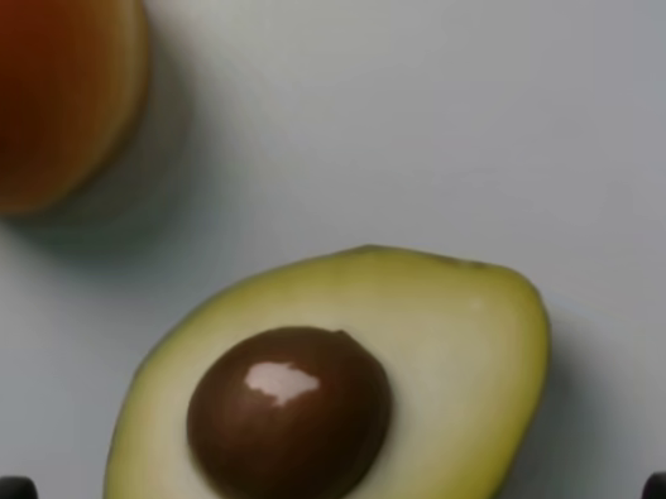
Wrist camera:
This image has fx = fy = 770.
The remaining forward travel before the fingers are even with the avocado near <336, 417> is 0.02 meters.
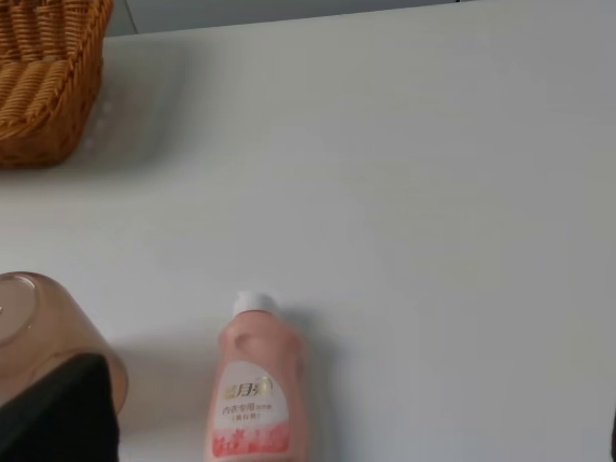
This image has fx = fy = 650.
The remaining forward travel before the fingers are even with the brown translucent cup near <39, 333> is 0.19 meters.
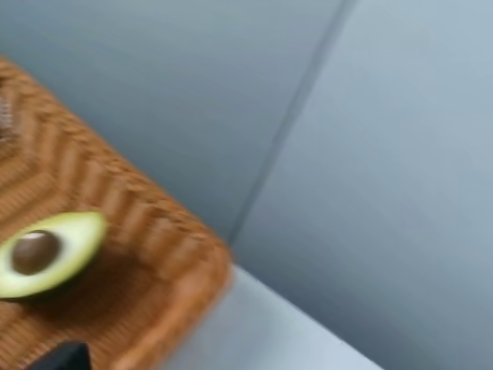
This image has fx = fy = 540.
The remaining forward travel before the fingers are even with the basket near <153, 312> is 0.30 meters.
